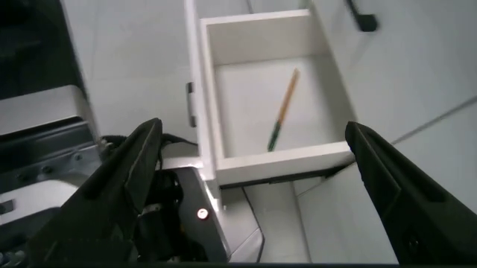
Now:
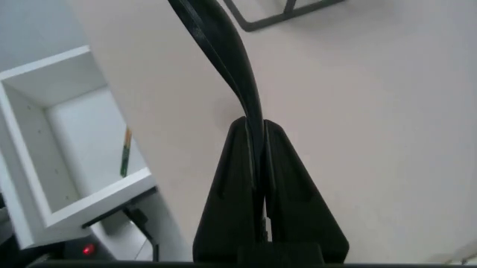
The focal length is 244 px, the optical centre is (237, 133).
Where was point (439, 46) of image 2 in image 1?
out of view
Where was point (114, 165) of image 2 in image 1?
[263, 138]
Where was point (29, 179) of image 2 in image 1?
[211, 116]
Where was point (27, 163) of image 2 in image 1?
[211, 100]
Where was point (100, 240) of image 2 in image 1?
[215, 212]
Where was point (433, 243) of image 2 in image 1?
out of view
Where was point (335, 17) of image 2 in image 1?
out of view
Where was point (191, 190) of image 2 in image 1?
out of view
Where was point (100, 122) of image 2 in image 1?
[260, 92]
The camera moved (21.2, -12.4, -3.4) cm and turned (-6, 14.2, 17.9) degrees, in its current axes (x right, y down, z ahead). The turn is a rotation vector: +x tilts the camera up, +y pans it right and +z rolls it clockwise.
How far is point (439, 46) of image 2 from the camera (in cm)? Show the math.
In image 1: out of view, so can't triangulate
Depth by eye ≈ 33.6 cm
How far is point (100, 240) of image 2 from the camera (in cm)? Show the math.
In image 1: (215, 212)
Lens distortion: small
With the camera's turn undone = (215, 212) rotated by (6, -14.2, -17.9) degrees = (176, 200)
Disparity in x = 176 - 100 = 76 px
Pixels from centre = 176 - 237 = -61 px
Depth = (focal length × move right - pixels from centre × move ahead) / disparity = (244 × 21.2 - (-61) × (-3.4)) / 76 = (5172.8 - 207.4) / 76 = 4965.4 / 76 = 65.3 cm
